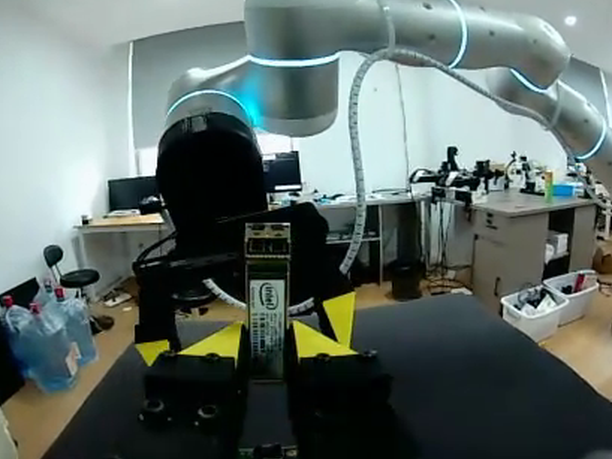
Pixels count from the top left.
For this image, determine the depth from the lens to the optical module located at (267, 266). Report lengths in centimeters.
11.7
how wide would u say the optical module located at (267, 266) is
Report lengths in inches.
0.6
